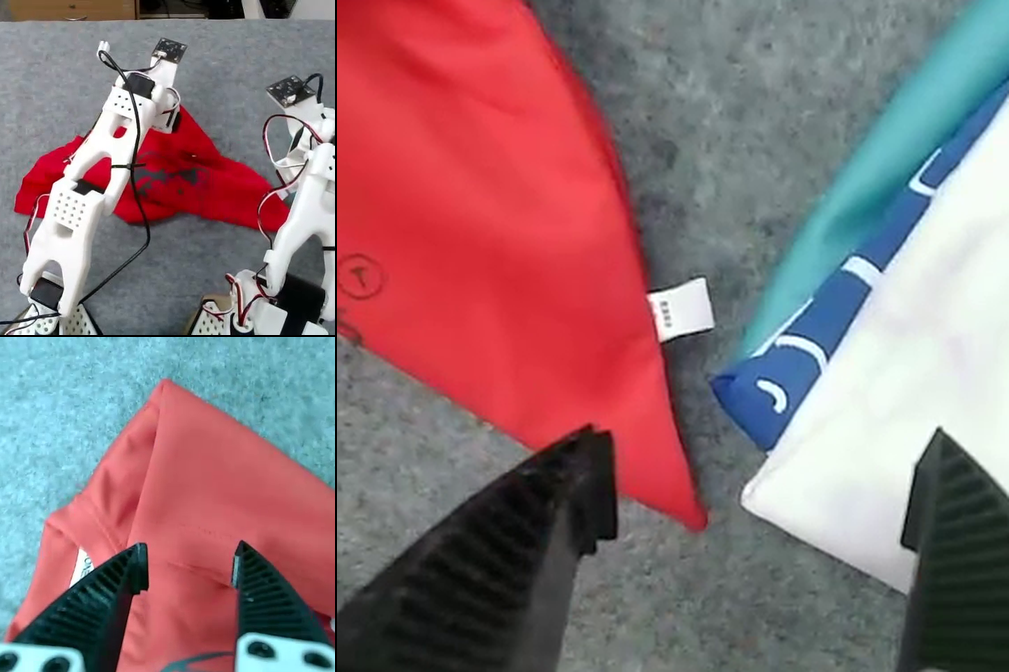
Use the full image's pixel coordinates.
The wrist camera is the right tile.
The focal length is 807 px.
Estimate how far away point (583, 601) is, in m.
0.25
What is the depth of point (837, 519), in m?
0.21
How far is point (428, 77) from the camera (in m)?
0.20
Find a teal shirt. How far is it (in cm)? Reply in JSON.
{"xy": [912, 129], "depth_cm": 20.4}
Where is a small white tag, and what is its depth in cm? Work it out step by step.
Location: (680, 308)
Opposite edges: (654, 316), (709, 301)
Size in pixels = sqrt((709 - 654)**2 + (316 - 301)**2) = 57 px
Actual size ~ 1.6 cm
Distance from the camera = focal length * actual size / size in pixels = 807 * 1.6 / 57 = 22.7 cm
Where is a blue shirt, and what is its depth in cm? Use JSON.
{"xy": [822, 332], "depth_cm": 20.3}
